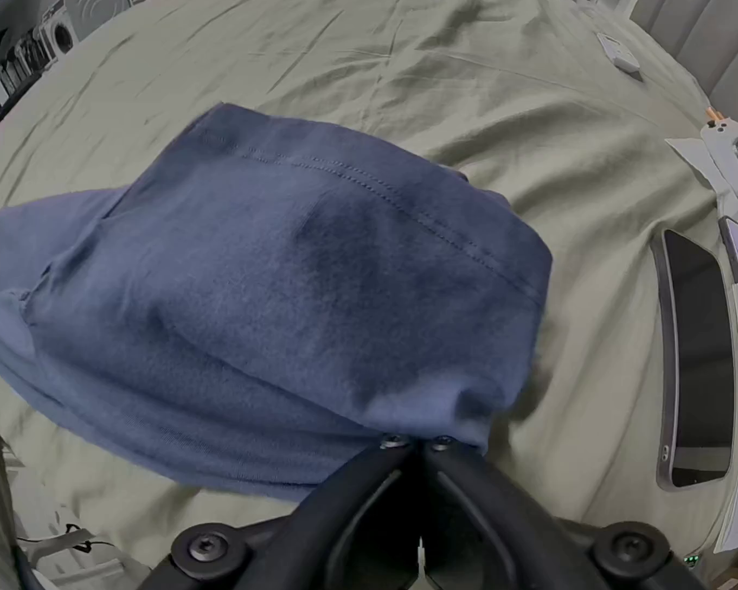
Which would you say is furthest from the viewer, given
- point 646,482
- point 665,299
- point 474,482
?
point 665,299

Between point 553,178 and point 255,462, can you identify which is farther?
point 553,178

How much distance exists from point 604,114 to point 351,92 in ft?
0.720

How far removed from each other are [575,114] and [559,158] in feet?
0.239

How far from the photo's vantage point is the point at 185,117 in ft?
0.617

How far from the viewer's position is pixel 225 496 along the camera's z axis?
0.360 ft

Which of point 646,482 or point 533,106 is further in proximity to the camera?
point 533,106

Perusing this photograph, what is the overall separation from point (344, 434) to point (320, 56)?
0.276 m

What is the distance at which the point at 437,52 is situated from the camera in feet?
0.690

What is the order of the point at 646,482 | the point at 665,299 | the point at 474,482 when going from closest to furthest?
1. the point at 474,482
2. the point at 646,482
3. the point at 665,299

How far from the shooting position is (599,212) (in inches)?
5.66

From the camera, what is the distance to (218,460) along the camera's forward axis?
0.342 feet

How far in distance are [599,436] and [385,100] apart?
232mm

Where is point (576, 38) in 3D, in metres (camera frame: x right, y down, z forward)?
(0.268, -0.362, 0.257)

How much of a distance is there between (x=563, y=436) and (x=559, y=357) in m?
0.036

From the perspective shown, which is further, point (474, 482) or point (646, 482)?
point (646, 482)

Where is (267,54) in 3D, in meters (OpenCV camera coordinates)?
(-0.104, -0.217, 0.219)

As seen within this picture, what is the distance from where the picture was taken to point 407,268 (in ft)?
0.317

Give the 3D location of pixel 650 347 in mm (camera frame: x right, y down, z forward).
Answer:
(145, 29, 113)

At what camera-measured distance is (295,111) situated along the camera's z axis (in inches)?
7.11

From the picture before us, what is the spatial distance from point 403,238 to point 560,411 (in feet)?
0.320

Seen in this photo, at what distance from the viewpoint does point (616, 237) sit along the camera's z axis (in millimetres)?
137

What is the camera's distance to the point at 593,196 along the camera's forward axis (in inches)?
5.85
